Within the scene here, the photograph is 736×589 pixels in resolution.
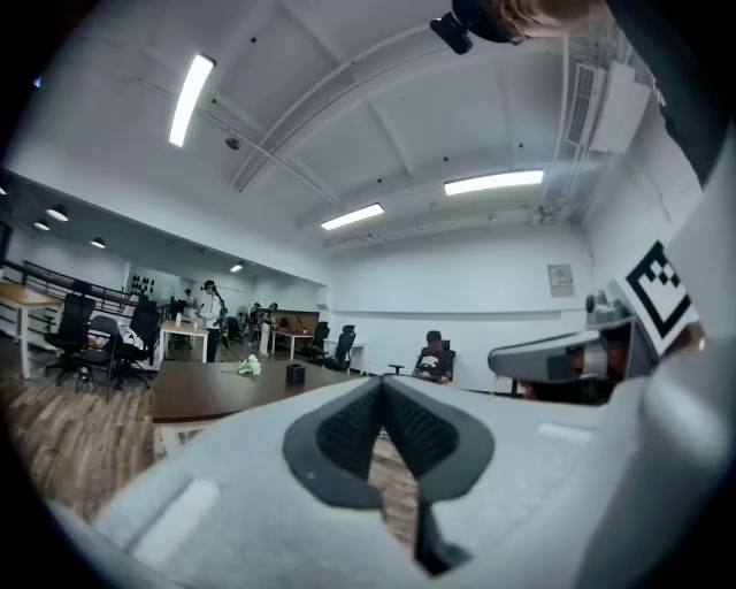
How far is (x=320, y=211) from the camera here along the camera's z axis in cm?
347.4

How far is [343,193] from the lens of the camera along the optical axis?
2.984m

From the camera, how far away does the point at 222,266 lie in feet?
15.509

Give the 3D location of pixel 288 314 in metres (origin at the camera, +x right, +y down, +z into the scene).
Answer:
(-2.914, 0.751, 5.554)

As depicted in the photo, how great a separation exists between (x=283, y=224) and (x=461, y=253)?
3.848 metres

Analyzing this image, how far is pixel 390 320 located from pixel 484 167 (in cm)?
323.3

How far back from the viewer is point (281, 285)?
6012 mm

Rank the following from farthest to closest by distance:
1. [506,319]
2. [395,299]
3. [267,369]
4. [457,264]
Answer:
1. [395,299]
2. [457,264]
3. [506,319]
4. [267,369]

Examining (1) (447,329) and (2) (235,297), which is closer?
(1) (447,329)

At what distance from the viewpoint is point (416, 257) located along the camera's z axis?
3.584 m

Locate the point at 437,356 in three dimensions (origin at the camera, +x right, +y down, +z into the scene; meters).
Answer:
(0.799, 0.793, 2.026)

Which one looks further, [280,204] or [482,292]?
[280,204]

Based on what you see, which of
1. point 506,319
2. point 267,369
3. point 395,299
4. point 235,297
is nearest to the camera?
point 267,369

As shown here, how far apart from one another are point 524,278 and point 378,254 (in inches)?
120.64

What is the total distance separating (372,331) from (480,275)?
2.567 m

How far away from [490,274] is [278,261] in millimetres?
4215

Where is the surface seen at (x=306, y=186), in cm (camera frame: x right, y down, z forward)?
(-123.4, -195.2, 279.6)

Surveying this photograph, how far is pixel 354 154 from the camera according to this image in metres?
2.156

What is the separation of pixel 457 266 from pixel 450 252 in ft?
1.047

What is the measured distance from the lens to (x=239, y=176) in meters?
2.330

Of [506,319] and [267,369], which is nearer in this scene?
[267,369]

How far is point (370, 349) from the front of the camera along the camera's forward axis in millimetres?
3914

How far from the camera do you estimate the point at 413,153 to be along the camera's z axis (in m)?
2.033
